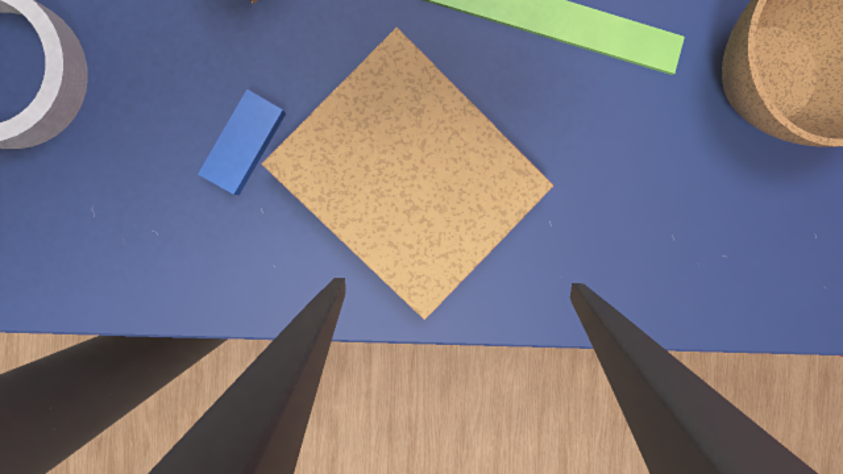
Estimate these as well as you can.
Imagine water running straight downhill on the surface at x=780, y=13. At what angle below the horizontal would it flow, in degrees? ~58°
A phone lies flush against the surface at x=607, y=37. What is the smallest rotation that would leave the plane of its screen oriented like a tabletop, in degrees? ~0°
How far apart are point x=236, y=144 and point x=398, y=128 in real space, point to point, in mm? ~104 millimeters
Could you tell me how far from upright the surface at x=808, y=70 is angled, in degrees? ~90°
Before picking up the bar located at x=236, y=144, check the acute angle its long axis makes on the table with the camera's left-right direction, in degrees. ~60°
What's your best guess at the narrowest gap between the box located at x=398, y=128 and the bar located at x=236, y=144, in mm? ~10 millimeters
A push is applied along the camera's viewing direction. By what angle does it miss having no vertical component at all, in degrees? ~86°
